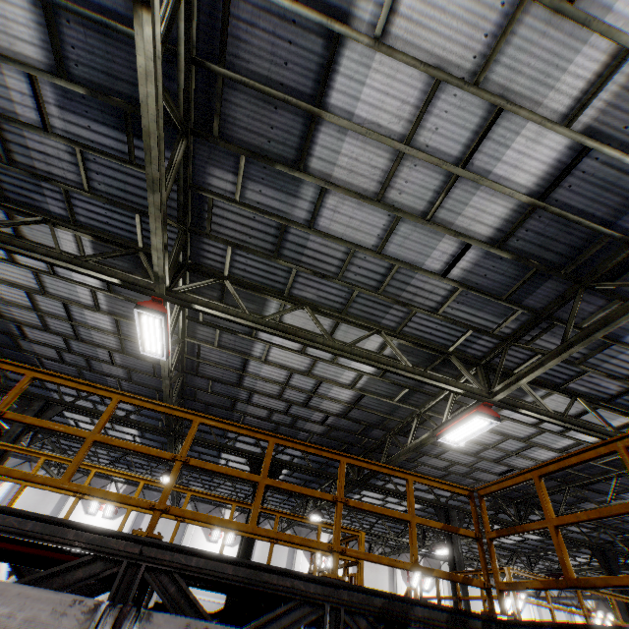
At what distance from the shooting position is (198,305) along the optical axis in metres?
6.32

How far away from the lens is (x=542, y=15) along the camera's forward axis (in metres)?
3.65

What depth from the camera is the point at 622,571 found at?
67.6 feet

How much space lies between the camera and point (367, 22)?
12.8 feet

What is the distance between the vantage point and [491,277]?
6.24 meters

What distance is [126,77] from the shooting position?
469 centimetres

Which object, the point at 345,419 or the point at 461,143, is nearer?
the point at 461,143

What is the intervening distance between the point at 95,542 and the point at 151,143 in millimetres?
4573

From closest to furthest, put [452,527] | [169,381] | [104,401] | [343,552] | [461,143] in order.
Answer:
[343,552] → [452,527] → [461,143] → [169,381] → [104,401]

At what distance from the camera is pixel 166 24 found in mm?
3641

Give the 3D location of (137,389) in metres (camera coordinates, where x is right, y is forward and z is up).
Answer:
(-6.77, 12.00, -2.87)

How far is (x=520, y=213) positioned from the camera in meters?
5.28

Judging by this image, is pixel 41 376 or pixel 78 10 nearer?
pixel 41 376

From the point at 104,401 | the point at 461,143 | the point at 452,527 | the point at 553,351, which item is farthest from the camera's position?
the point at 104,401

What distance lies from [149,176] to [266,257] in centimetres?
262

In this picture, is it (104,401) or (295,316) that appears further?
(104,401)

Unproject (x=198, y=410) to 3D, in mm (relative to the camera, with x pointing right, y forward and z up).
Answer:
(-4629, 12500, -3809)

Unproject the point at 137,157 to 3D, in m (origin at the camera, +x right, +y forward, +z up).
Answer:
(-3.13, 5.55, 2.76)

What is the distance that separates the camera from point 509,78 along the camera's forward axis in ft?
13.4

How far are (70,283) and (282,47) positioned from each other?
7.67m

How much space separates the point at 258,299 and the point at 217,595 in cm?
2307

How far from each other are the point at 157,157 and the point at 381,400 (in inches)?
342

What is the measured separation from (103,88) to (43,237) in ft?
13.5
